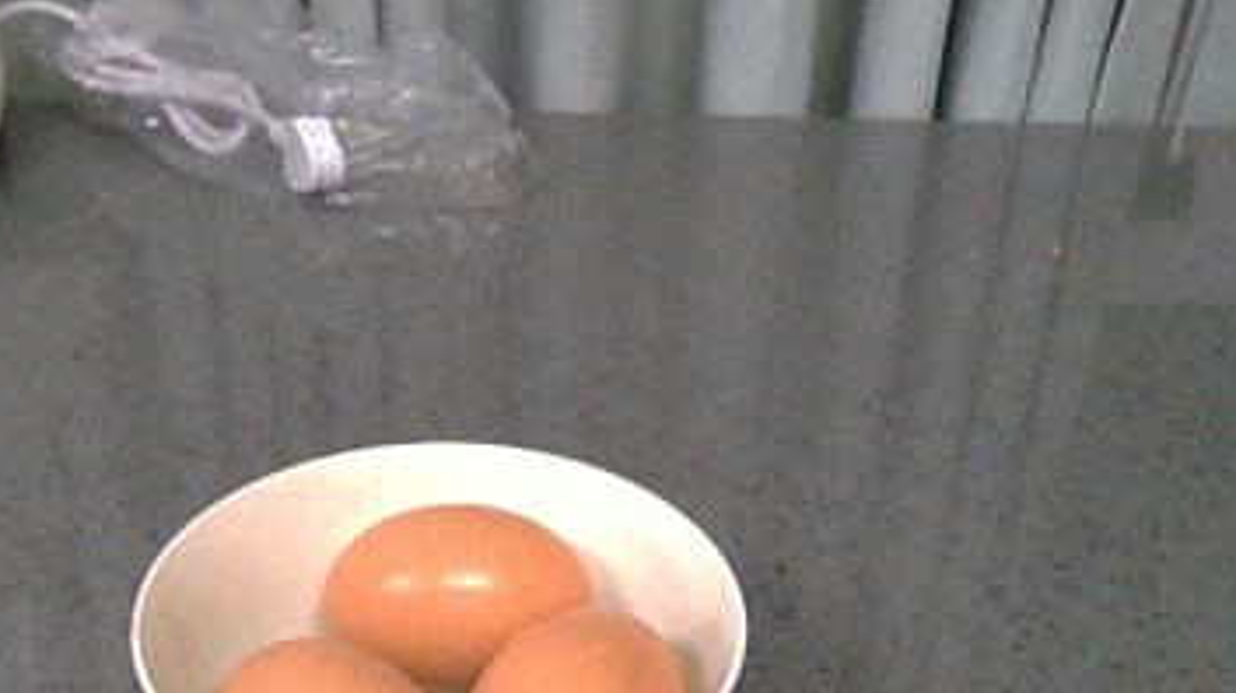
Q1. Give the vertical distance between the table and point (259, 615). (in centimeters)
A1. Its height is 2.9 cm.

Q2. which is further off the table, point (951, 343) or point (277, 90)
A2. Point (277, 90) is higher.

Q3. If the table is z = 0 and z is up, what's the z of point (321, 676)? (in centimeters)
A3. Its height is 4.3 cm.

